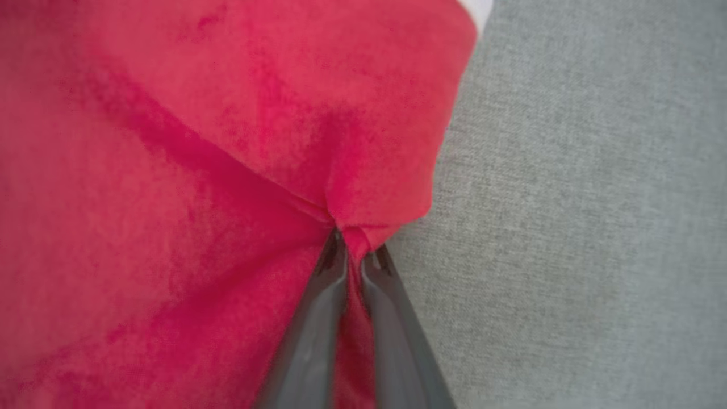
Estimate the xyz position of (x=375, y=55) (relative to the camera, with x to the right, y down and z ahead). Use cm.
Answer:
(0.4, -6.0, 9.6)

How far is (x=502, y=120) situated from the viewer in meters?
0.094

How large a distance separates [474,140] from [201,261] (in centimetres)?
10.4

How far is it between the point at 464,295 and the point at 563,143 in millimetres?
63

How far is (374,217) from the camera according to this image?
92 millimetres

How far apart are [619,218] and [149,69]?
176 mm

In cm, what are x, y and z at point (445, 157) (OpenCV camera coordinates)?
(2.8, -2.3, 9.5)

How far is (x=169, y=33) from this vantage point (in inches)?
3.75

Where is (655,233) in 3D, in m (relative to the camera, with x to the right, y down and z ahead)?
(0.106, 0.003, 0.097)

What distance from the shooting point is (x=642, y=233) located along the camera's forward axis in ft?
0.317

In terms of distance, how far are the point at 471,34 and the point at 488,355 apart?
0.372 ft

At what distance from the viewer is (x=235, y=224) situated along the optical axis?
9.9cm

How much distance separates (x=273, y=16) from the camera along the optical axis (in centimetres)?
9.5

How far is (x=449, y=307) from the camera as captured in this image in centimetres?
9.9

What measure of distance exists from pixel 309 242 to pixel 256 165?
0.110ft

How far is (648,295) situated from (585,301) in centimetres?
2.5

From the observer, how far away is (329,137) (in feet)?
0.319

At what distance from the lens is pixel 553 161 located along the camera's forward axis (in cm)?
9.5
